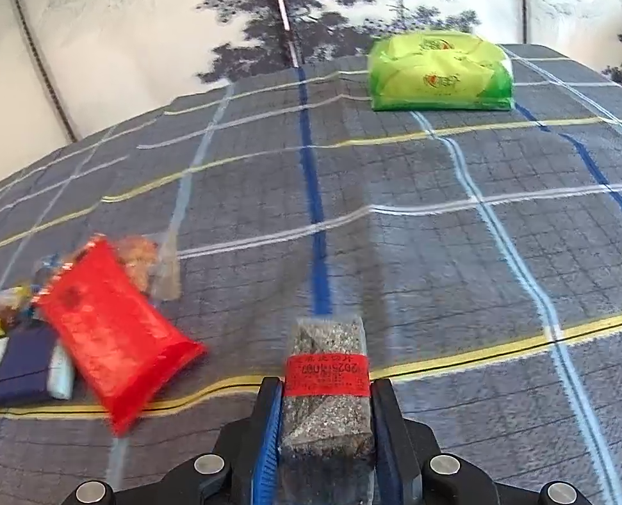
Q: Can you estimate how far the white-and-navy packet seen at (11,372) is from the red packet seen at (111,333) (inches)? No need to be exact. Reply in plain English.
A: The red packet seen at (111,333) and the white-and-navy packet seen at (11,372) sit about 3 inches from each other.
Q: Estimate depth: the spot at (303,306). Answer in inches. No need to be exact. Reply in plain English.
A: Relative to the camera, the spot at (303,306) sits at a depth of 8 inches.
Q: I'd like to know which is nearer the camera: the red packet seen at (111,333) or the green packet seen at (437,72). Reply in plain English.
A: Of the red packet seen at (111,333) and the green packet seen at (437,72), nearest the camera position is the red packet.
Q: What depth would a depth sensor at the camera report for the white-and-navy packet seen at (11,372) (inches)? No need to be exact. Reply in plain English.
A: The white-and-navy packet seen at (11,372) is at a depth of 7 inches.
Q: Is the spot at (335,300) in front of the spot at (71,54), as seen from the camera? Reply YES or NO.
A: YES
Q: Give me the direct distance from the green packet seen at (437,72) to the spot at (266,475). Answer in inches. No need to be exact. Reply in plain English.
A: Measured point to point, the green packet seen at (437,72) and the spot at (266,475) are 13 inches apart.
